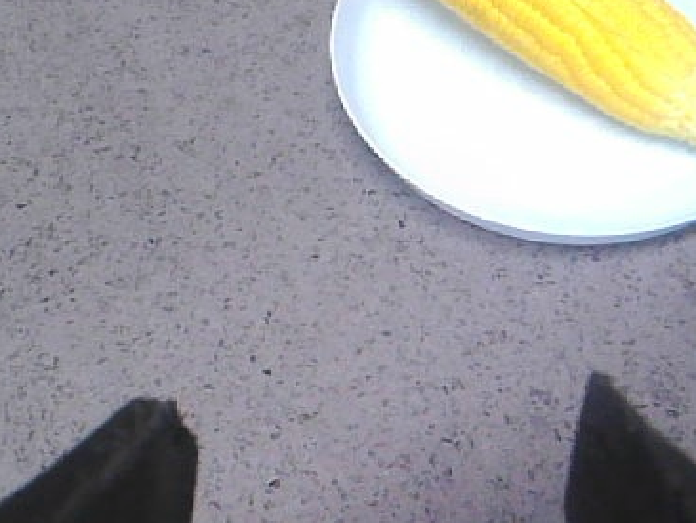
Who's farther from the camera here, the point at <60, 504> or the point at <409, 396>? the point at <409, 396>
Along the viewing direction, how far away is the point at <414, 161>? 13.2 inches
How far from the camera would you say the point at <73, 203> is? 13.8 inches
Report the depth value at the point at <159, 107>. 14.7 inches
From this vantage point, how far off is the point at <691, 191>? 12.8 inches
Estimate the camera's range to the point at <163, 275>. 13.0 inches
